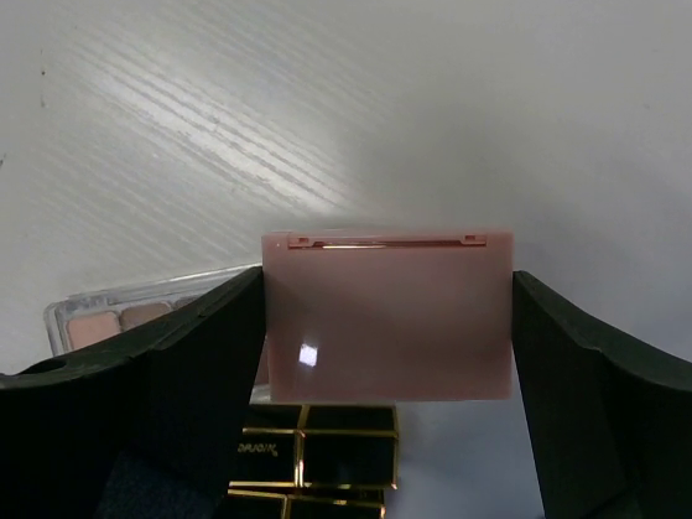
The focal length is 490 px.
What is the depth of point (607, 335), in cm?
9.4
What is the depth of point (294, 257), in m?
0.139
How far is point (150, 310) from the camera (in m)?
0.187
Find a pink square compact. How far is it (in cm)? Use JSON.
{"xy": [394, 315], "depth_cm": 13.9}
